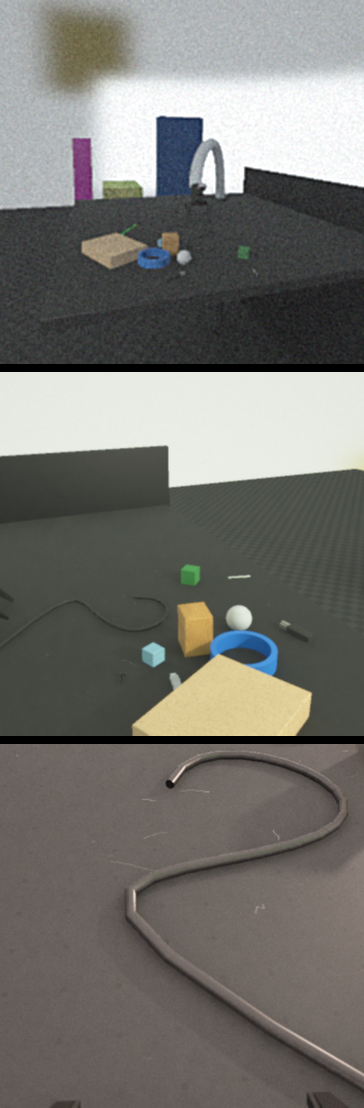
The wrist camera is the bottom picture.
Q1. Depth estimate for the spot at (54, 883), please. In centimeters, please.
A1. ~21.2 centimeters

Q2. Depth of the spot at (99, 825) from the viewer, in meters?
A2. ~0.246 meters

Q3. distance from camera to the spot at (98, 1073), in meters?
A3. ~0.150 meters

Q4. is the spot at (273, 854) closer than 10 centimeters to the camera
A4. nope

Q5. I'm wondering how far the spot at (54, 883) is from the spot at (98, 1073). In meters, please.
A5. ~0.103 meters

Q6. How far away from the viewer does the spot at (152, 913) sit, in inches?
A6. ~8.0 inches

